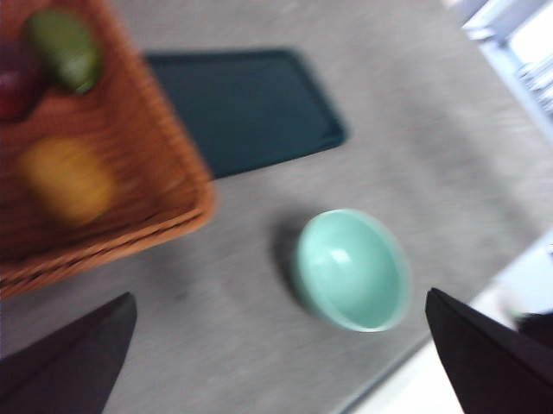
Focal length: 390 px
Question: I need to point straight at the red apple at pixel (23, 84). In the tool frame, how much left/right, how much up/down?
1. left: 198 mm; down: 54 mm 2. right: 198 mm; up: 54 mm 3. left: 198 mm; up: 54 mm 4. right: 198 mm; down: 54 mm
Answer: 3

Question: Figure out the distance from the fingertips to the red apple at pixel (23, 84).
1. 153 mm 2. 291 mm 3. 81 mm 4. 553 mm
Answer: 2

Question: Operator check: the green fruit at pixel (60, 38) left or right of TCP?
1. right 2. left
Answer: 2

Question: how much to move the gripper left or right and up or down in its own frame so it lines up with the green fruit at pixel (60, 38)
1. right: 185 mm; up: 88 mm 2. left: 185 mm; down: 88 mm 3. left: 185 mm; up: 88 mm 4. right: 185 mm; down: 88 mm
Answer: 3

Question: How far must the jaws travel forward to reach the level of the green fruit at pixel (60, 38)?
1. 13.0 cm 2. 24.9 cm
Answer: 2

